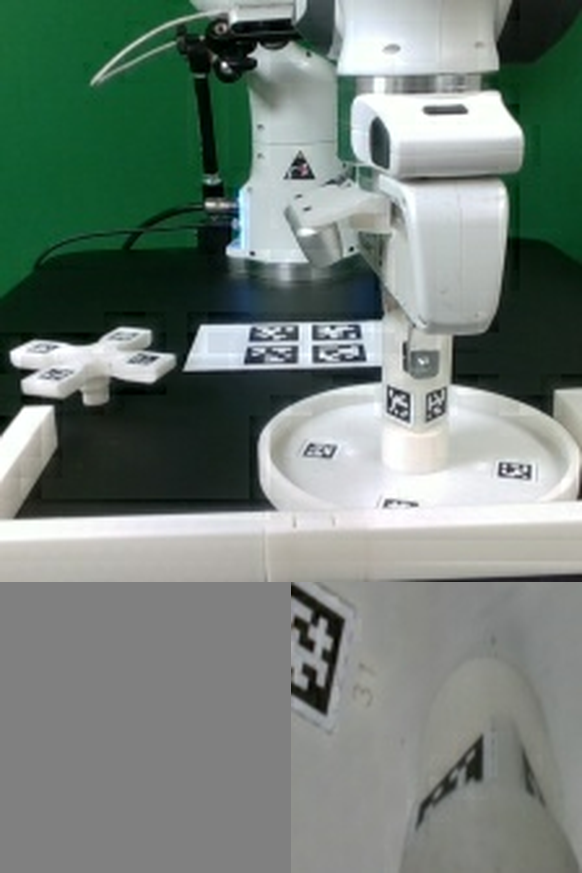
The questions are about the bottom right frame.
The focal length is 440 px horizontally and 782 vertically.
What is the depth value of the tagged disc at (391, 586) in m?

0.140m or so.

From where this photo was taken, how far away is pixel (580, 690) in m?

0.144m, roughly.

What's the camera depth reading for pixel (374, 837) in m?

Estimated at 0.156m.

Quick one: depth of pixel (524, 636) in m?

Approximately 0.141m.

